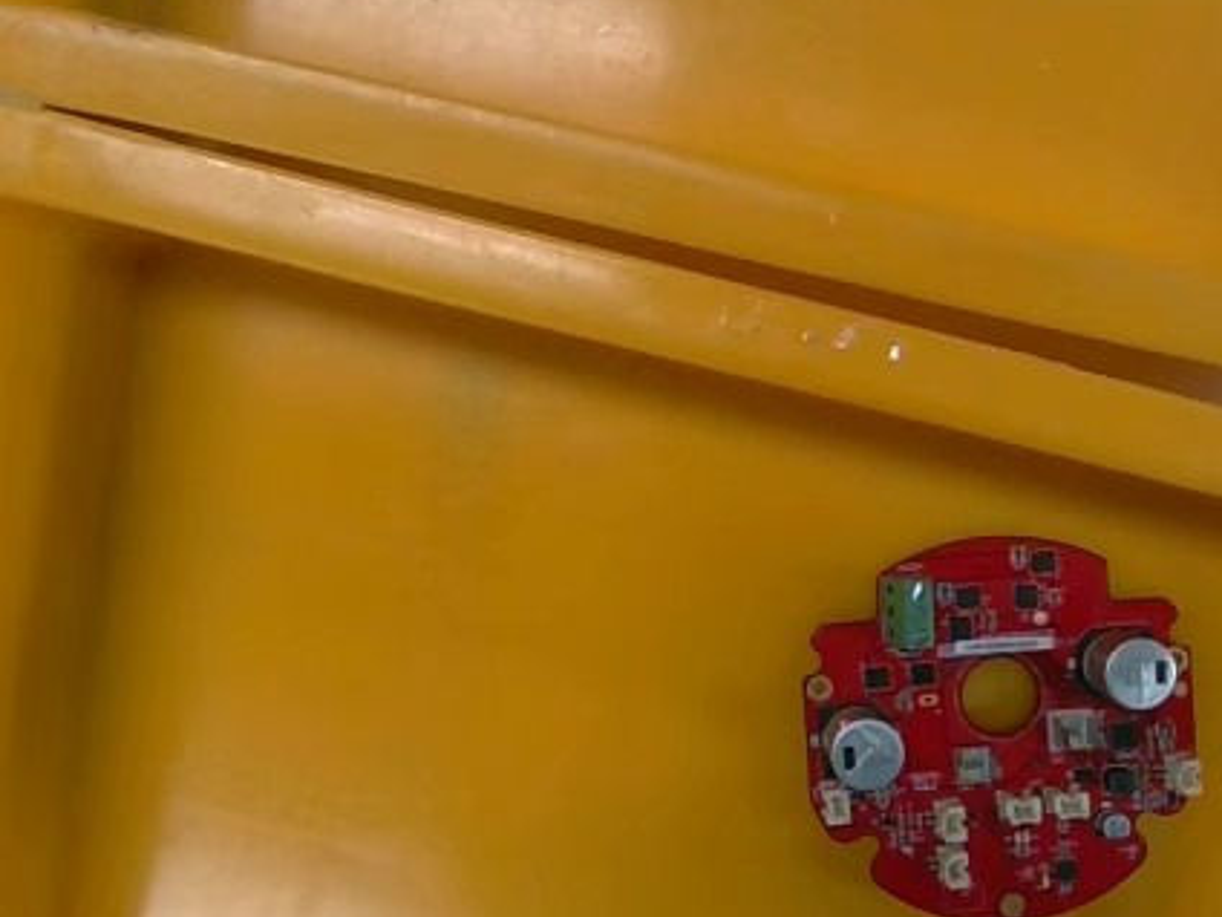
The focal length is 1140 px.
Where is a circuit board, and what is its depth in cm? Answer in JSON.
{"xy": [998, 728], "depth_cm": 26.9}
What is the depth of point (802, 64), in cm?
24.4
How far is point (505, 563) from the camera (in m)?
0.267
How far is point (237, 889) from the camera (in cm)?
28.4
